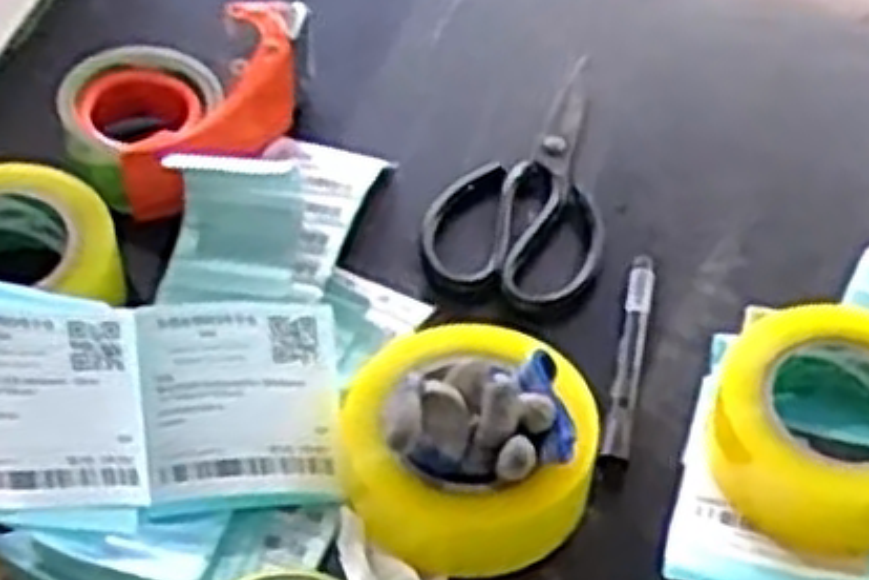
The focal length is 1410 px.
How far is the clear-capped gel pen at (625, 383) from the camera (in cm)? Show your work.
Opposite edges: (645, 255), (610, 484)
Actual size across the view ~ 12.5 cm
Size in the image = sqrt((645 - 610)**2 + (484 - 255)**2) = 232 px
Distance from the camera = focal length * actual size / size in the image = 1410 * 12.5 / 232 = 76.0 cm
